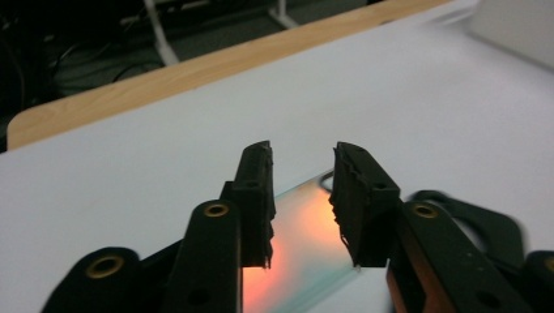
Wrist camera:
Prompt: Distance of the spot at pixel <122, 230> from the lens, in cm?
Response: 20.9 cm

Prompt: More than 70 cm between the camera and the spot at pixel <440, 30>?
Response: no

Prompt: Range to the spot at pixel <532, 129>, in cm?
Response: 27.6 cm

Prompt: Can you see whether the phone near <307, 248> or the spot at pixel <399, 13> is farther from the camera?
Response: the spot at pixel <399, 13>

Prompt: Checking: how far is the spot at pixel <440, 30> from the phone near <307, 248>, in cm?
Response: 39.5 cm

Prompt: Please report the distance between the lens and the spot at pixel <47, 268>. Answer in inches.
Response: 7.5 in

